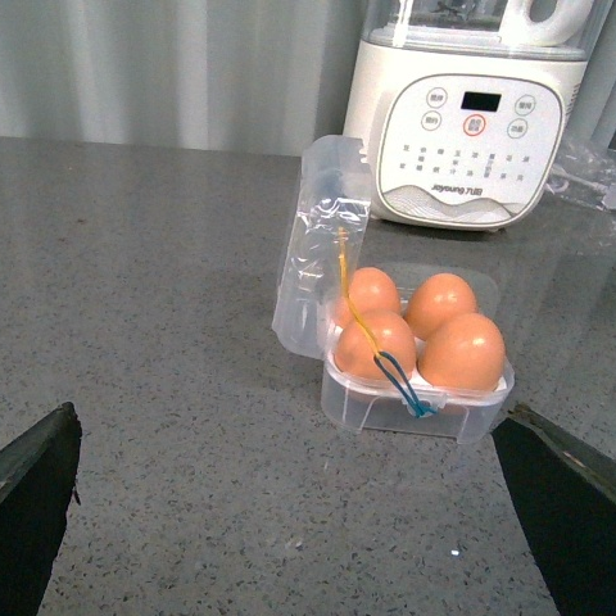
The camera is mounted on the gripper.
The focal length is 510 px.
(1) For someone behind the camera facing the same way, is the white kitchen machine at 466,86 on their left-hand side?
a. yes b. no
Solution: b
(2) If you push the egg at 463,353 sideways from its left side, as seen from the camera, does it move toward the gripper or away from the gripper?
a. toward the gripper b. away from the gripper
Solution: b
(3) If this photo were rotated a quarter turn anticlockwise, which part would the egg at 463,353 end up in, bottom or top?
a. top b. bottom
Solution: a
